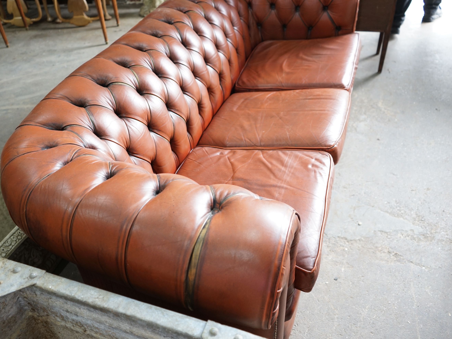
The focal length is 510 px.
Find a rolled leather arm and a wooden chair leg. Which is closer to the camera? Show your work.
Rolled leather arm: pixel (154, 229), depth ≈ 119.8 cm
Wooden chair leg: pixel (384, 49), depth ≈ 304.3 cm
Depths: 119.8 < 304.3
Closer to the camera: rolled leather arm
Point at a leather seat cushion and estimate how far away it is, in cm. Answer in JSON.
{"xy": [278, 185], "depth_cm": 174.1}
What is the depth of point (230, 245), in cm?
116.1
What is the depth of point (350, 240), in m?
2.08
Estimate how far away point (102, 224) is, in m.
1.23
